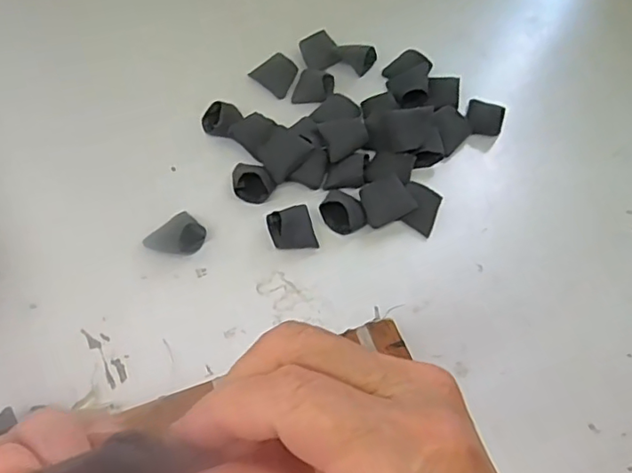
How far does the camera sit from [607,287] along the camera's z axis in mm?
481

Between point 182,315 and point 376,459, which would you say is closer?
point 376,459

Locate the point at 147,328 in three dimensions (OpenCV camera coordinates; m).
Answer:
(-0.125, 0.068, 0.412)

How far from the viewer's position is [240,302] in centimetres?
43.3

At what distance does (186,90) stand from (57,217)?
18.2 centimetres

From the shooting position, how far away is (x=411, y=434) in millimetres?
131

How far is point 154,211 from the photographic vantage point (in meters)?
0.46

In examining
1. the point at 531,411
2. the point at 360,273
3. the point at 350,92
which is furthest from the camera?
the point at 350,92

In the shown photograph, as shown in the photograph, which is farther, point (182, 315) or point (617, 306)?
point (617, 306)

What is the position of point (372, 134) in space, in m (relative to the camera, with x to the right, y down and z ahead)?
(0.050, -0.091, 0.502)

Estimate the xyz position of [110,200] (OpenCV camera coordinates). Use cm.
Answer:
(-17.4, -3.1, 46.8)

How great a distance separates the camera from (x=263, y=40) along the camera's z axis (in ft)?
1.88

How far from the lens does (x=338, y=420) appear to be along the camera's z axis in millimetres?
134

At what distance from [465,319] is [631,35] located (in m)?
0.48

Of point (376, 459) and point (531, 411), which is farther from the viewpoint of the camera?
point (531, 411)

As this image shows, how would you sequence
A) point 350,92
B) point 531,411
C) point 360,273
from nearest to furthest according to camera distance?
point 531,411 < point 360,273 < point 350,92

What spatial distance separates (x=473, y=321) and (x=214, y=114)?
283 millimetres

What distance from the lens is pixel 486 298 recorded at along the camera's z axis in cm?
45.2

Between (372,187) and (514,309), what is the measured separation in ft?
0.49

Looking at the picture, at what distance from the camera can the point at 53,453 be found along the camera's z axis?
14.2 centimetres

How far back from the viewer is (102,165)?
49.2cm

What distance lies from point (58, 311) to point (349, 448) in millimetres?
345

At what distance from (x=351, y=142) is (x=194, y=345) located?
8.41 inches
